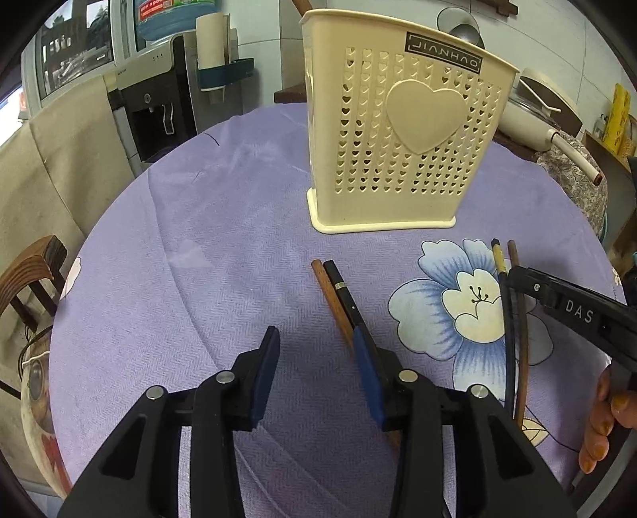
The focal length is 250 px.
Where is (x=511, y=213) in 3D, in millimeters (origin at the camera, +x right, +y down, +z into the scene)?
(225, -64, 213)

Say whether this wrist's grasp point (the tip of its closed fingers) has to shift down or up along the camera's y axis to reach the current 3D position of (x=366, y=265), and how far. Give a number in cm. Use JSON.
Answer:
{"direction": "up", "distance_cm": 3.7}

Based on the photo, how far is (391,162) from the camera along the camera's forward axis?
14.6 cm

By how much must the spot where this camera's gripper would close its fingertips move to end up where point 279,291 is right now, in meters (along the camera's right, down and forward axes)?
(-0.024, -0.020, 0.022)

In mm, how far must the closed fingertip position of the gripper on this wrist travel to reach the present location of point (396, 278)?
67

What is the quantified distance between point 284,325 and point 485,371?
0.129 m

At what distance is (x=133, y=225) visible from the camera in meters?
0.194

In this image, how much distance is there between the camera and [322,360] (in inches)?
4.94

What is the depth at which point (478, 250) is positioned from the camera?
17.7 centimetres

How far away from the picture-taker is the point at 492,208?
0.217m

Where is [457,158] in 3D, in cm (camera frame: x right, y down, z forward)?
(9.9, -7.8, 14.1)

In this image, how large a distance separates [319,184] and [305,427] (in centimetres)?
14.6

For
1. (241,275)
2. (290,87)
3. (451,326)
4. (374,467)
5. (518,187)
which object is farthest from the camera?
(290,87)

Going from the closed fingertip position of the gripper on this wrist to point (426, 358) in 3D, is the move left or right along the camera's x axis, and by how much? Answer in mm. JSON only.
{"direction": "right", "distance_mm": 63}

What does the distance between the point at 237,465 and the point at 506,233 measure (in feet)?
0.944

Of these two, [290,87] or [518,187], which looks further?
[290,87]

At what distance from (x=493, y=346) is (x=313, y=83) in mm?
194

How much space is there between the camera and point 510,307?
0.458 ft

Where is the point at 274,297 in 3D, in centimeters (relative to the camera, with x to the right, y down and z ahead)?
(-2.7, 1.8, 15.0)

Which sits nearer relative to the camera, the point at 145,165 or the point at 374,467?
the point at 374,467

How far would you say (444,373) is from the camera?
4.68 inches

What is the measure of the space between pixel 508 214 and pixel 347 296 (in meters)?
0.225

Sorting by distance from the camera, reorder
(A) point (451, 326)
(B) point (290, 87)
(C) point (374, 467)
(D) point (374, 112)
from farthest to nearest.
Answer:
(B) point (290, 87) > (A) point (451, 326) > (D) point (374, 112) > (C) point (374, 467)

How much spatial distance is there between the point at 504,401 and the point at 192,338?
198mm

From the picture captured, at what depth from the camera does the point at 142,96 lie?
0.447 m

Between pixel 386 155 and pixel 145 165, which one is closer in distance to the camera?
pixel 386 155

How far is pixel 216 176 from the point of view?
23.6 centimetres
